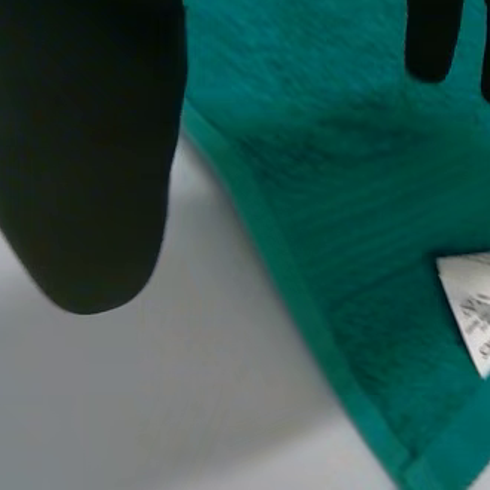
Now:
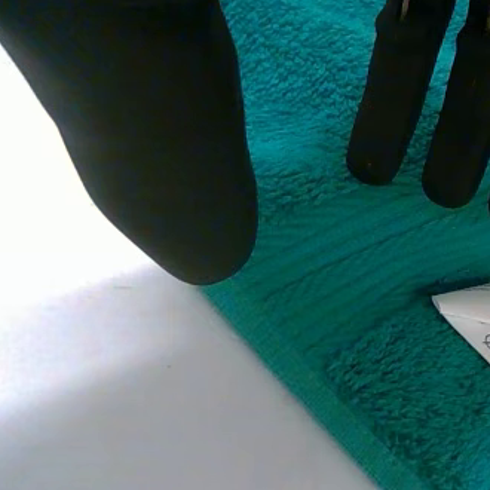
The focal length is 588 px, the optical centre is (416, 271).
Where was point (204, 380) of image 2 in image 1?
[258, 326]
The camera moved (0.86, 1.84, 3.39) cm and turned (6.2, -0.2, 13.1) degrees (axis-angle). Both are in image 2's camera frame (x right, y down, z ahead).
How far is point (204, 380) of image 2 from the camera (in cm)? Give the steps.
Match in image 1: (258, 326)
Lens distortion: small
With the camera's turn undone = (258, 326) rotated by (-6.2, 0.2, -13.1) degrees = (281, 426)
Shift in x = 281 - 204 = 77 px
Pixels from centre = 281 - 416 = -135 px
Depth = (focal length × move right - pixels from centre × move ahead) / shift = (588 × 0.86 - (-135) × 3.39) / 77 = (505.68 - (-457.65)) / 77 = 963.33 / 77 = 12.5 cm
